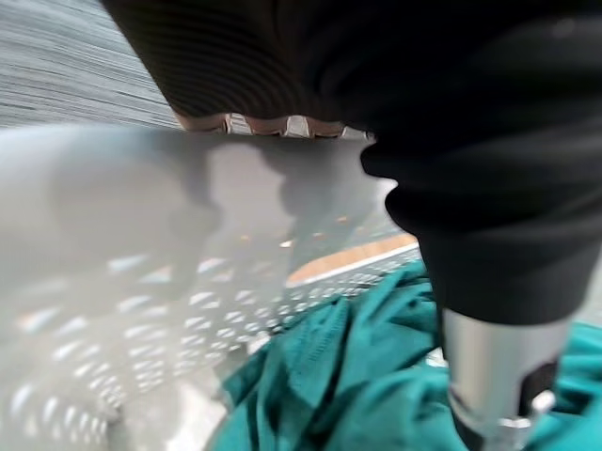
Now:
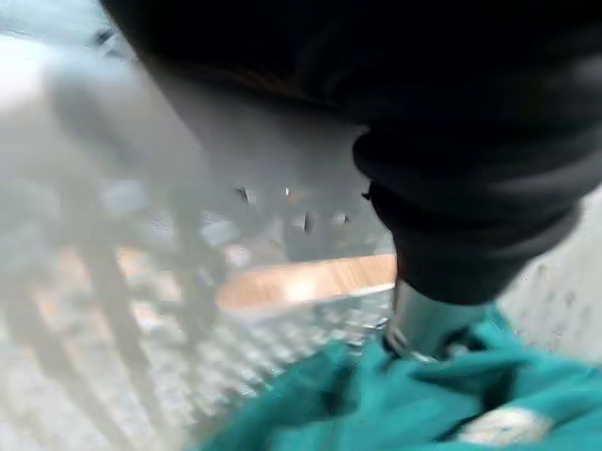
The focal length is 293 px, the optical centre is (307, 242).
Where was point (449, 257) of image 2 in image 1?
on the gripper
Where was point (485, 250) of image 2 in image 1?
on the gripper
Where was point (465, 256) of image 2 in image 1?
on the gripper
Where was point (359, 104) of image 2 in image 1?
on the gripper
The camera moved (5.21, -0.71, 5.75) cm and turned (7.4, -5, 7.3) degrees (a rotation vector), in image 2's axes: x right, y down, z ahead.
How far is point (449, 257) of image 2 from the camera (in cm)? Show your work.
Match in image 1: it moves with the camera, so can't triangulate
Depth ≈ 8.2 cm
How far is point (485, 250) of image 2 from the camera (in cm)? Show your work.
Match in image 1: it moves with the camera, so can't triangulate
Depth ≈ 7.6 cm
